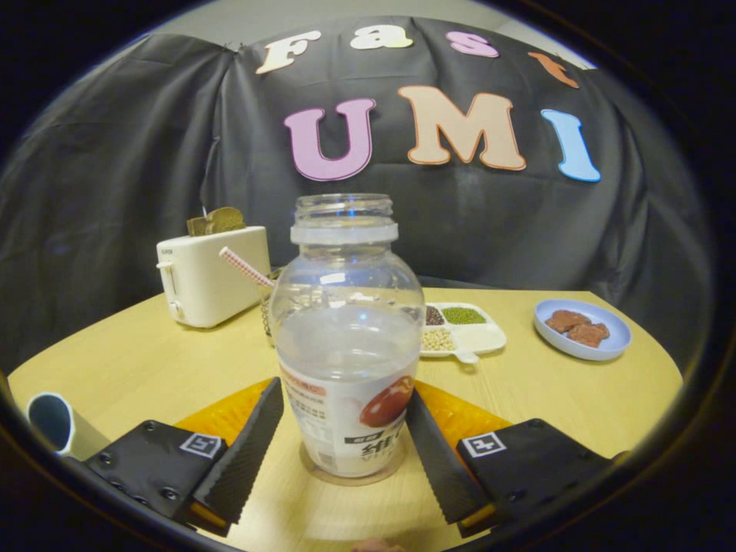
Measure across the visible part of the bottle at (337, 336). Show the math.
True size ≈ 5.8 cm
Endpoints: (271, 336), (421, 336)
Apparent size = 421 − 271 = 150 px
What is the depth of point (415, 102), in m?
0.499
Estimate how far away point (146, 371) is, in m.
0.232
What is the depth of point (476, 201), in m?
0.547
